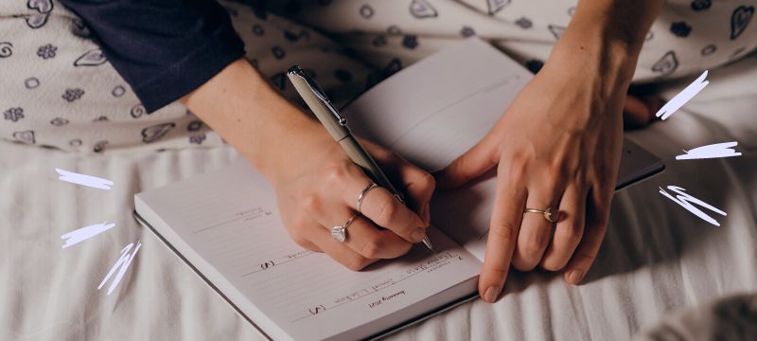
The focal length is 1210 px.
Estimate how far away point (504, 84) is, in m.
0.819
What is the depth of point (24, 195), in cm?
77.2
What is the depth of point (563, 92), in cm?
71.4
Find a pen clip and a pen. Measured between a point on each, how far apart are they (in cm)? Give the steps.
Pen clip: at (317, 92), depth: about 66.7 cm
Pen: at (342, 132), depth: about 67.7 cm
Difference in the image plane: about 2.5 cm
Depth difference = 67.7 - 66.7 = 1.0 cm
Straight-line distance = sqrt(difference in the image plane^2 + depth difference^2) = sqrt(2.5^2 + 1.0^2) = 2.7 cm
